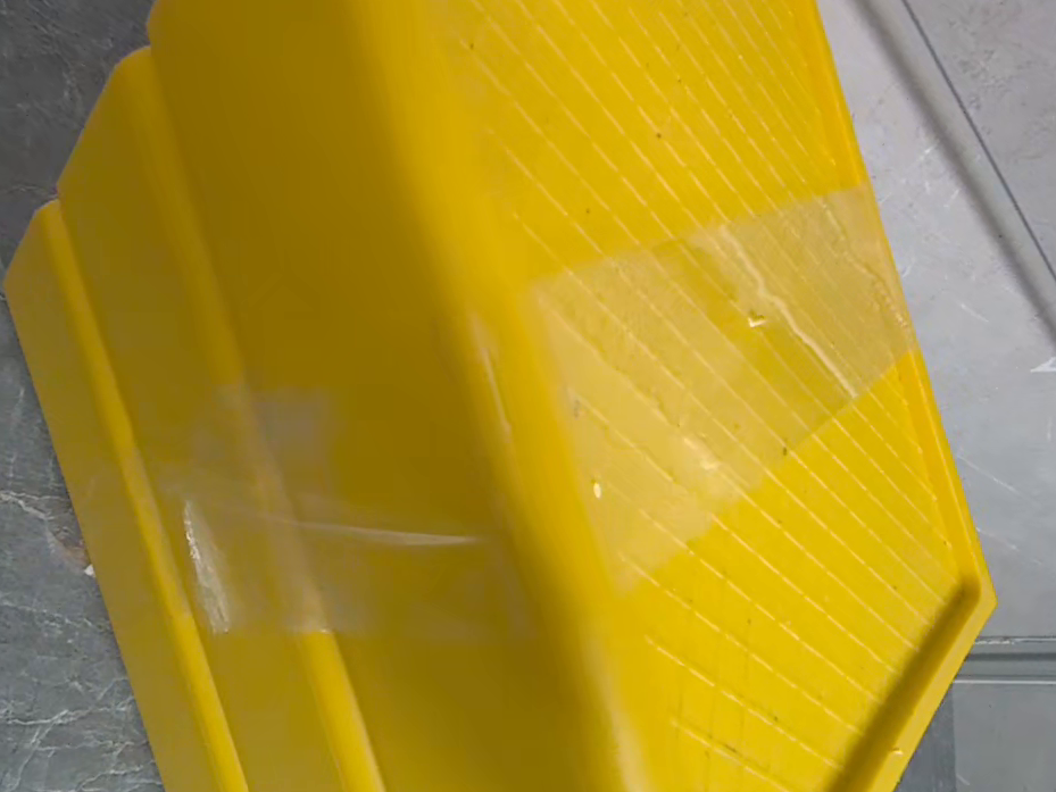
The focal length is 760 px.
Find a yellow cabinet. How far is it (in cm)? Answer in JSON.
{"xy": [402, 334], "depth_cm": 13.1}
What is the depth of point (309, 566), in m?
0.172
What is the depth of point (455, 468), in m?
0.130
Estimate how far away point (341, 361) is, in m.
0.146
